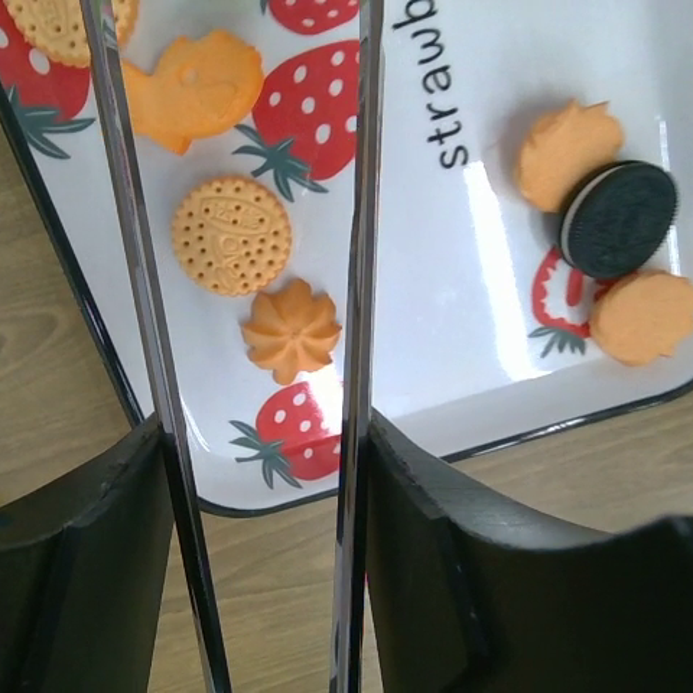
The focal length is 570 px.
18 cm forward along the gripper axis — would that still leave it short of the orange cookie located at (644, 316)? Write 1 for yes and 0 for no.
0

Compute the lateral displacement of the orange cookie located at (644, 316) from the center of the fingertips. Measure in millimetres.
Right 155 mm

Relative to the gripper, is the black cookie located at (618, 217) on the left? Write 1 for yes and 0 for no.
0

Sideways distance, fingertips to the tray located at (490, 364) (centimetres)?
Right 10.1 cm

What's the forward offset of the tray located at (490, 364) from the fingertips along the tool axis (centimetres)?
About 7.5 cm

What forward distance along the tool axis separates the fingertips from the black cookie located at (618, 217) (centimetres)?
About 9.4 cm

